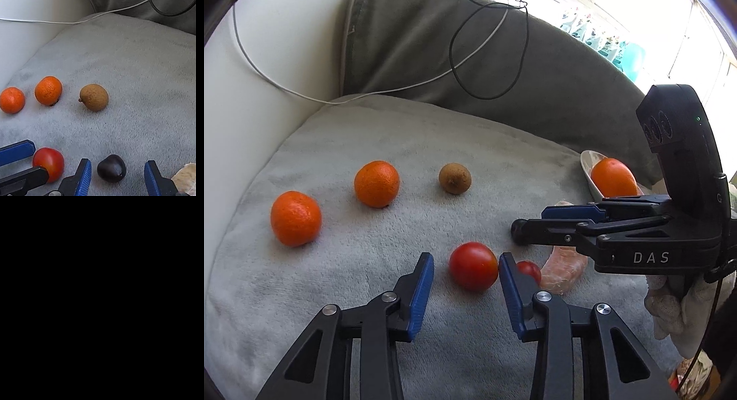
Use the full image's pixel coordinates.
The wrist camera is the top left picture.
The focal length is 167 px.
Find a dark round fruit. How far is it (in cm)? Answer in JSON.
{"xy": [111, 172], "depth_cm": 12.8}
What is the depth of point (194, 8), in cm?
17.8
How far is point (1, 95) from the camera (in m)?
0.196
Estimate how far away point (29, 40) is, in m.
0.265
